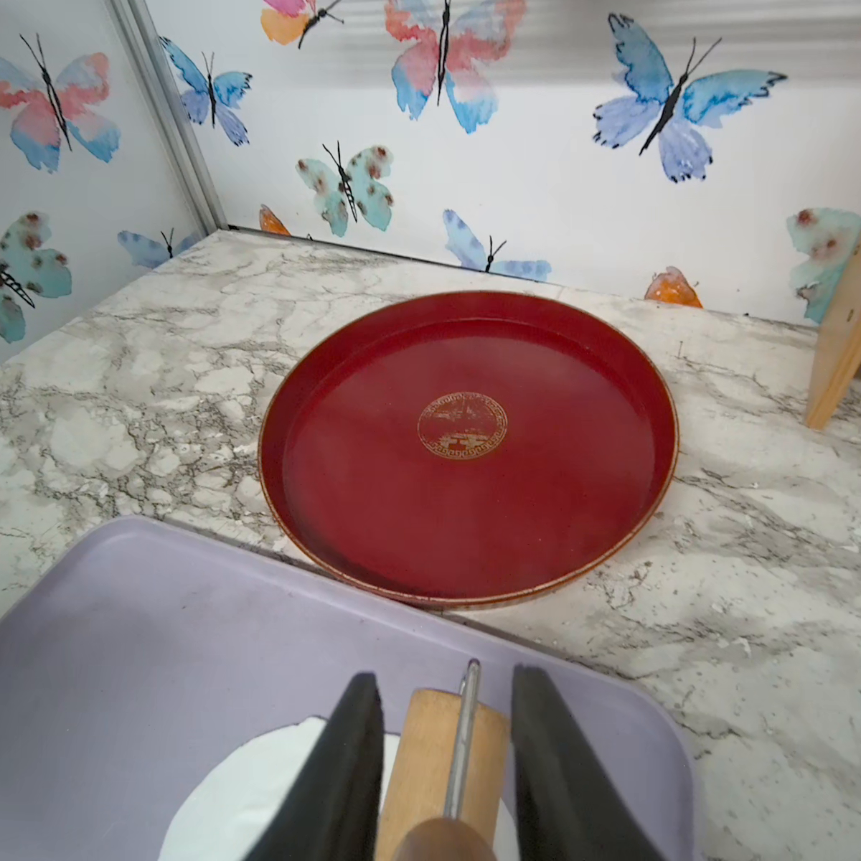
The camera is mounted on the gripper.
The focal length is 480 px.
From this photo, how wide is the red round tray @ (468, 432)? Use a full sentence.

The span of the red round tray @ (468, 432) from edge to edge is 29.3 centimeters.

Farther one, the red round tray @ (468, 432) or the dough? Use a full sentence.

Out of the red round tray @ (468, 432) and the dough, the one further from the camera is the red round tray.

